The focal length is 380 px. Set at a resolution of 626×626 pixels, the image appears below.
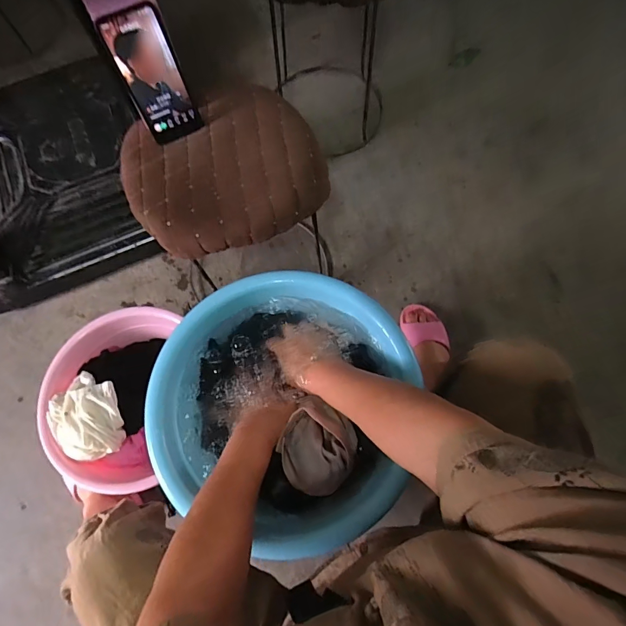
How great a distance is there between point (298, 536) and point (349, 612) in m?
0.22

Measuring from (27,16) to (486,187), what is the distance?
1418 mm

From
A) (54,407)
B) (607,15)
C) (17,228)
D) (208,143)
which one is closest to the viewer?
(208,143)

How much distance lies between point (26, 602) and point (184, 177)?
89.6 centimetres

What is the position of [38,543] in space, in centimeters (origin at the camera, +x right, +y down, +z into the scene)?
(-57.9, 48.5, 80.8)

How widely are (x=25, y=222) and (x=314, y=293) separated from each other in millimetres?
806

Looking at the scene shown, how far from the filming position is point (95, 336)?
826 mm

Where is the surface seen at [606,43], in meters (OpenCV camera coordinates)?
(0.802, -0.739, 1.050)

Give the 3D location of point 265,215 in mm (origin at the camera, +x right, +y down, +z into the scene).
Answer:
(-67, -139, 544)

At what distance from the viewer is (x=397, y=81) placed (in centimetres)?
119.4

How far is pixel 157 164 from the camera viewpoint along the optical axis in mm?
575

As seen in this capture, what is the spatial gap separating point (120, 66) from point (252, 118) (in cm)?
18.2

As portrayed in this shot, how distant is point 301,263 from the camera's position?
1016 millimetres

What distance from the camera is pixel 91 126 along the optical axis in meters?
1.00

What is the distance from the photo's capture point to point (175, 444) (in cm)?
49.0

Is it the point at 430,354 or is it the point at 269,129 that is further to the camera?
the point at 430,354

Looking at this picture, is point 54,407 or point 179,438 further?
point 54,407

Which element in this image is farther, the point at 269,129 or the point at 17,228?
the point at 17,228

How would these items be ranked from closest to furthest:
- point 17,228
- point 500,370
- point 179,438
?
1. point 500,370
2. point 179,438
3. point 17,228

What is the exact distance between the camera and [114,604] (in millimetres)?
402

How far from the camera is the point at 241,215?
544mm

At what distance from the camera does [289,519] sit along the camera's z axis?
1.566 ft

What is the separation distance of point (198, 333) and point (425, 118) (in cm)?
96.6
